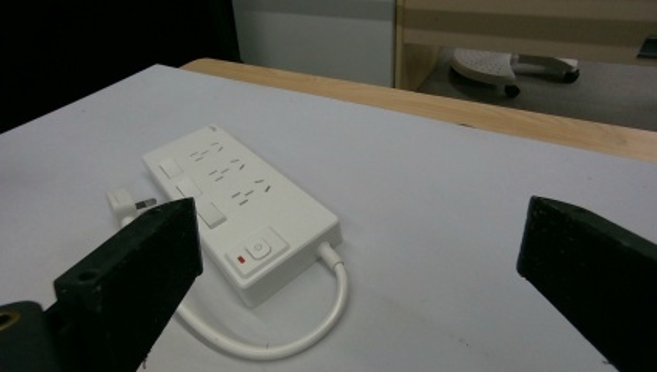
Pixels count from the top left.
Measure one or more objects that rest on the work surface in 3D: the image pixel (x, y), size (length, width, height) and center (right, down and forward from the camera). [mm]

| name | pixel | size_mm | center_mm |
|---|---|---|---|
| white power strip | [257, 227] | [206, 84, 27] | [-87, 10, 296] |

